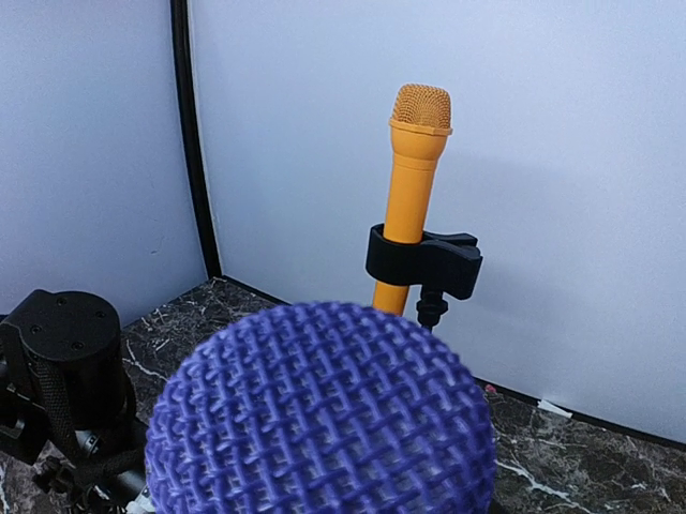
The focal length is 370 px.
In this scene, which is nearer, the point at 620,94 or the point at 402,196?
the point at 402,196

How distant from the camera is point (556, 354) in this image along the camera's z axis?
0.481 metres

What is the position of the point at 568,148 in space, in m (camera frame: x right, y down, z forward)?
(0.290, -0.135, 0.374)

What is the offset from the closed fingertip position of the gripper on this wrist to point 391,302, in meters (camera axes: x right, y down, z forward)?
(0.053, -0.012, 0.233)

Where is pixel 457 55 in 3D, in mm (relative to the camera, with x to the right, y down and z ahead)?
(162, -265, 411)

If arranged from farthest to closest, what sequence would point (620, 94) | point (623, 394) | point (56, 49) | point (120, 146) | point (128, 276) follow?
point (128, 276) > point (120, 146) > point (56, 49) > point (623, 394) > point (620, 94)

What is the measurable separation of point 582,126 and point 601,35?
4.63 inches

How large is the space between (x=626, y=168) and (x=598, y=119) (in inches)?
2.70

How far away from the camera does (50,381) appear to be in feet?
0.434

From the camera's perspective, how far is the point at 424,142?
0.251 metres

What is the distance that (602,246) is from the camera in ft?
1.272

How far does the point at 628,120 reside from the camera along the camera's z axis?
0.312m

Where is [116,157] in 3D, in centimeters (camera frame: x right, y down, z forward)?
(-46.3, -21.3, 67.2)

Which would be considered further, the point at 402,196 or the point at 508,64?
the point at 508,64

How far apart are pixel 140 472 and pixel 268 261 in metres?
0.663

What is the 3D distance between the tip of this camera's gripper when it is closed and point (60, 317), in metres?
0.154

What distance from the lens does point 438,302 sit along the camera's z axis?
317mm

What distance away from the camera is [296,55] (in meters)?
0.555

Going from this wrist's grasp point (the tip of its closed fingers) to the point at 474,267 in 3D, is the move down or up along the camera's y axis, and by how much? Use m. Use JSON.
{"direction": "up", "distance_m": 0.044}

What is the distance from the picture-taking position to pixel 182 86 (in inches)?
28.92

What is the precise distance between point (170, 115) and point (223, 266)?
410 mm

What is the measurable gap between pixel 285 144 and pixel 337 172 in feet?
0.403

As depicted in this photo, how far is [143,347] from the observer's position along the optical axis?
66.6cm

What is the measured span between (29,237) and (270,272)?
534 mm

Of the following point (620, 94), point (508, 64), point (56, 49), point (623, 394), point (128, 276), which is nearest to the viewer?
point (620, 94)

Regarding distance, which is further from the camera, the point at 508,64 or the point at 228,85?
the point at 228,85

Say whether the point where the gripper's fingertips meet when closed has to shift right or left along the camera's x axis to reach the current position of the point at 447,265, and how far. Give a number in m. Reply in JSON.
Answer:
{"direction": "right", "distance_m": 0.094}
